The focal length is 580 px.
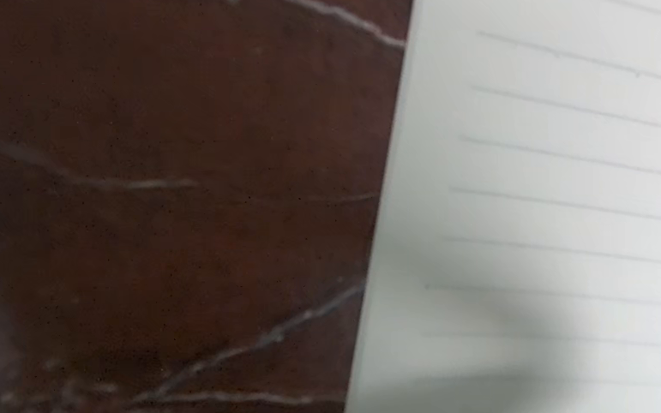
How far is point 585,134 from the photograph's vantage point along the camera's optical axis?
9.6 cm

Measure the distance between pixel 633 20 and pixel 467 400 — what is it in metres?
0.072

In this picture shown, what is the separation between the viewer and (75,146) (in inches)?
3.28

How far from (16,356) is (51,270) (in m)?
0.011

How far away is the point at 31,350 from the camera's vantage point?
0.089 metres

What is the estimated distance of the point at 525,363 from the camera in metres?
0.106

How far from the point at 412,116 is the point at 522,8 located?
0.025m

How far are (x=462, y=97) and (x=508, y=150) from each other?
0.49 inches

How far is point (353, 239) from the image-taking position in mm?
93

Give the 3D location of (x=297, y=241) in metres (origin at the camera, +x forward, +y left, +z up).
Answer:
(0.092, 0.004, -0.005)

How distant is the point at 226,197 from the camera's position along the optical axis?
0.088m

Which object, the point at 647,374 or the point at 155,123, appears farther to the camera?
the point at 647,374

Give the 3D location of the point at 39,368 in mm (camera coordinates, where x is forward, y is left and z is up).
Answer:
(90, 36, -19)

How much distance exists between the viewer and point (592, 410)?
112 millimetres

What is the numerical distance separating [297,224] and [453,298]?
0.030m

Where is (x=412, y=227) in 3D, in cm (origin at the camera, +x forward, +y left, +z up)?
(9.4, -1.4, -0.3)

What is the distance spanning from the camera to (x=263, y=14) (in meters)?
0.082

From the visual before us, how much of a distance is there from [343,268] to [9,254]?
4.2 centimetres

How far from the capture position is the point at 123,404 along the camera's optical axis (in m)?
0.094
